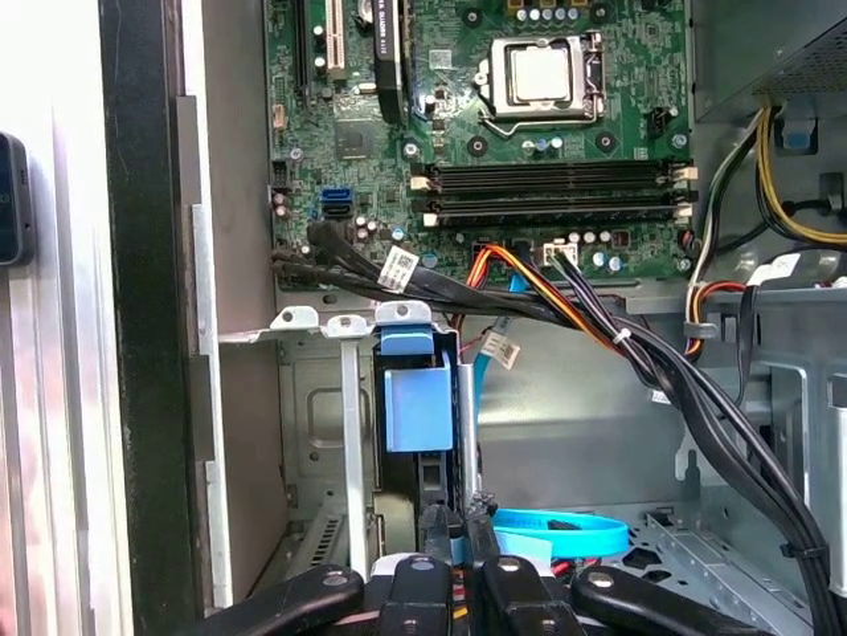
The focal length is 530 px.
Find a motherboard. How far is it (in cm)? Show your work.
Position in the image: (442, 129)
Endpoints: (270, 140), (688, 140)
Size in the image = 688 - 270 = 418 px
Actual size ≈ 24.4 cm
Depth = focal length * actual size / size in the image = 530 * 24.4 / 418 = 30.9 cm
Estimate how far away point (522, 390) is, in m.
0.327
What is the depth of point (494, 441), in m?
0.328
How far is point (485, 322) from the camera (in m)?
0.269
